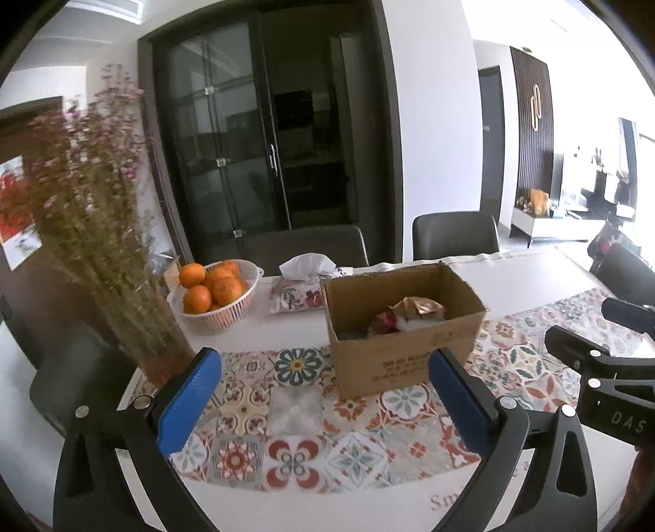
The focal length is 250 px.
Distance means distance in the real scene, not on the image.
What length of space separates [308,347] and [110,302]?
384mm

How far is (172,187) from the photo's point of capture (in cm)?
144.5

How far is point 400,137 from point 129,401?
1.65 metres

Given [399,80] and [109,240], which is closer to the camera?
[109,240]

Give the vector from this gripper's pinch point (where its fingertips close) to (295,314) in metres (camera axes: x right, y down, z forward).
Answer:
(-0.070, 0.053, 0.471)

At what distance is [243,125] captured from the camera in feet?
4.21

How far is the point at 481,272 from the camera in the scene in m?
0.66

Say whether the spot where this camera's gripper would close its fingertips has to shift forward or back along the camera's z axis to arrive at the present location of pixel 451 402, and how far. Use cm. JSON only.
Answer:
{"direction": "back", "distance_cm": 4.6}

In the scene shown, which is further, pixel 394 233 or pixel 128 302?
pixel 394 233

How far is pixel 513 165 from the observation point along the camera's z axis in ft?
6.76

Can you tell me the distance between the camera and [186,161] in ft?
4.51

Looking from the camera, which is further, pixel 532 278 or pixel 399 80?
pixel 399 80

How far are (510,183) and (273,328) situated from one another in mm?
3063

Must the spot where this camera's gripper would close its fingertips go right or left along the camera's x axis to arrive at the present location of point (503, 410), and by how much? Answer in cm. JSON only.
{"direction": "right", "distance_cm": 6.0}

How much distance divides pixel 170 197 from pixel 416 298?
168.7cm

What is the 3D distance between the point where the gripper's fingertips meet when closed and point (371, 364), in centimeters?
23.5

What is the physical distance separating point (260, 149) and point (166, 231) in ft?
2.85

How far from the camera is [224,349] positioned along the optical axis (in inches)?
20.50

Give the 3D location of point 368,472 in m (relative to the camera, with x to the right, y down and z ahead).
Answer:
(0.063, 0.278, 0.277)

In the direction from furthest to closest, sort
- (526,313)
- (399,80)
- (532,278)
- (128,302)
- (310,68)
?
(310,68)
(399,80)
(532,278)
(526,313)
(128,302)

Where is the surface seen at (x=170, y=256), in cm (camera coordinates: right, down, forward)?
(-110.5, -15.5, 156.2)

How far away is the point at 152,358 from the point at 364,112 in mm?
1686

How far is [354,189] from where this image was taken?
1666 millimetres

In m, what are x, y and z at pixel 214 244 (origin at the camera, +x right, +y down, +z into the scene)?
(-0.806, -0.244, 1.709)

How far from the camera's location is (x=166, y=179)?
1.36 m

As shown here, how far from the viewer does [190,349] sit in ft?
1.42

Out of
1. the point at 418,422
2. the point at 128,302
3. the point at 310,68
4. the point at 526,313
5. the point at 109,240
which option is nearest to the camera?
the point at 109,240
